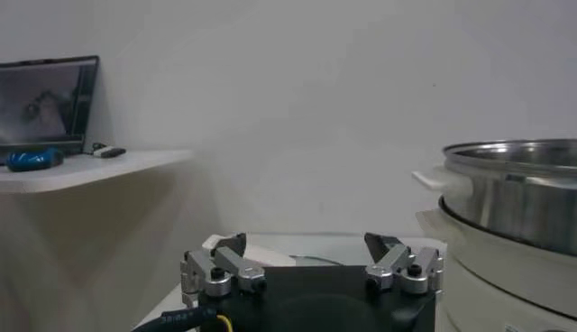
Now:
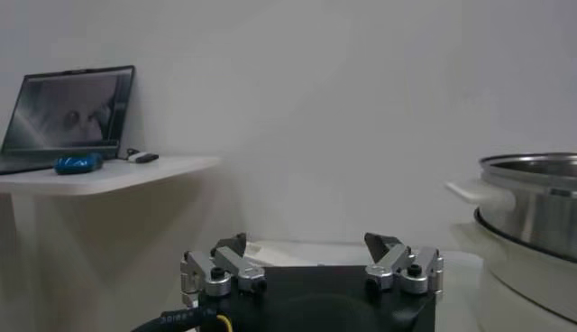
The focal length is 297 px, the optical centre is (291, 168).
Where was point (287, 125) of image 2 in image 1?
[259, 117]
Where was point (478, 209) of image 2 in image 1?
[442, 197]
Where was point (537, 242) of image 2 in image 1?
[494, 226]
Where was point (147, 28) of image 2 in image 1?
[110, 16]
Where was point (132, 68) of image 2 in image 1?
[96, 58]
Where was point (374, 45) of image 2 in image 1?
[345, 35]
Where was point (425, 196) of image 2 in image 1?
[397, 185]
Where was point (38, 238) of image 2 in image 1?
out of view
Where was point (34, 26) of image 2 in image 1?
out of view
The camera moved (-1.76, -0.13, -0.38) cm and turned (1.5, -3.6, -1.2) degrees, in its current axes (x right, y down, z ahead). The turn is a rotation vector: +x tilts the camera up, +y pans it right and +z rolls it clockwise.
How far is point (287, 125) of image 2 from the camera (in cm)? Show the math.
Same point in image 1: (259, 117)
Lens distortion: small
Without the rotation = (259, 117) rotated by (-1.5, 3.6, 1.2) degrees = (279, 125)
Parallax in x = 279 - 287 = -8 px, too small to triangulate
Estimated depth ≈ 67.7 cm
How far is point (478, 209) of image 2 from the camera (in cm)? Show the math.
Same point in image 1: (442, 197)
Lens distortion: small
Without the rotation = (442, 197) rotated by (-1.5, 3.6, 1.2) degrees = (466, 210)
Parallax in x = 466 - 478 = -12 px
Pixels from centre = 466 - 291 = 175 px
Depth = (focal length × move right - pixels from centre × move ahead) / parallax = (297 × (-1.76) - 175 × (-0.38)) / (-12) = (-522.72 - (-66.5)) / (-12) = -456.22 / (-12) = 38.0 cm
